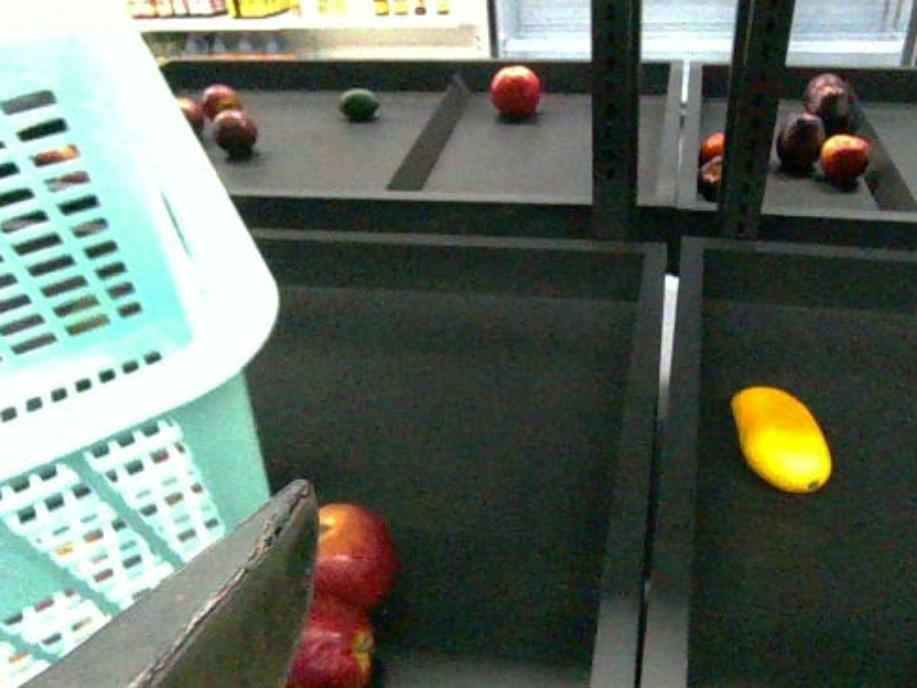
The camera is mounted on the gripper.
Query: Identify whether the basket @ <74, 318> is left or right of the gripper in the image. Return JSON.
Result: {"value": "left"}
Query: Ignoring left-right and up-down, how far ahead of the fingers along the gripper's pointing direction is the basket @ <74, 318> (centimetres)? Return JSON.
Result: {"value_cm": 29.5}
